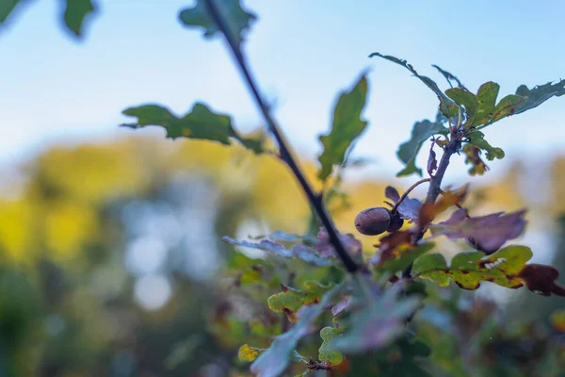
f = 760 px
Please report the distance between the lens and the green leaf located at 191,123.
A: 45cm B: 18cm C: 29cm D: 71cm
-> A
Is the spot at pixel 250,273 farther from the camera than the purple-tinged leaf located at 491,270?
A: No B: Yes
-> B
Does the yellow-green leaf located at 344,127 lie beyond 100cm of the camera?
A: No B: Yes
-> A
